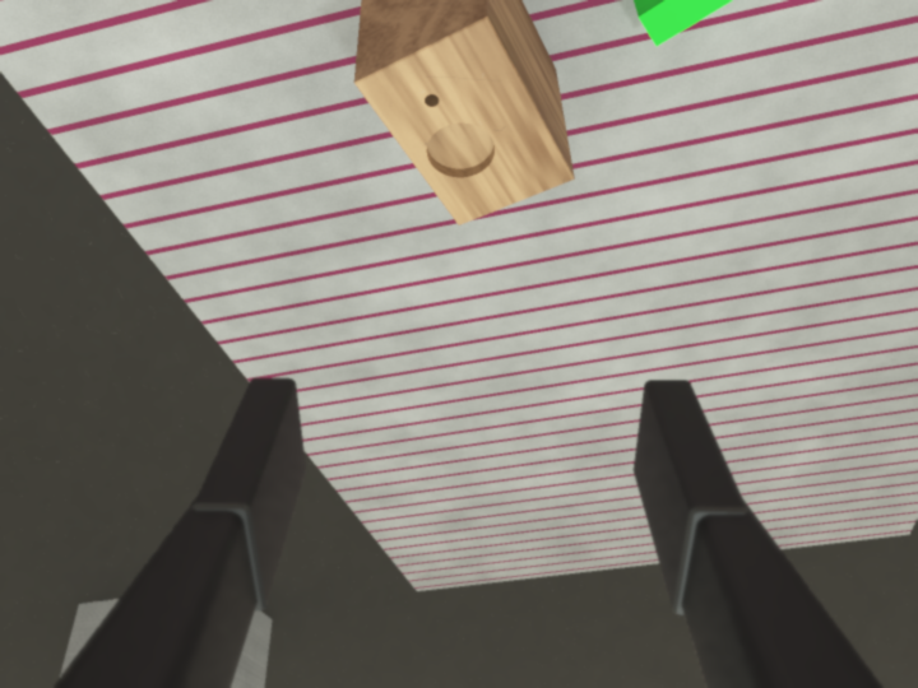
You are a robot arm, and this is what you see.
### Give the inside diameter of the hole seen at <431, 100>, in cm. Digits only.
0.5

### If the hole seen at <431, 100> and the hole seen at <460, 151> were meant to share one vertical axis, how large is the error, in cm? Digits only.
2.5

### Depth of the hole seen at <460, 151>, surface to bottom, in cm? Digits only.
0.5

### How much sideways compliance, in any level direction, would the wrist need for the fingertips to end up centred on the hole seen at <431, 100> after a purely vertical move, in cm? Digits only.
6.0

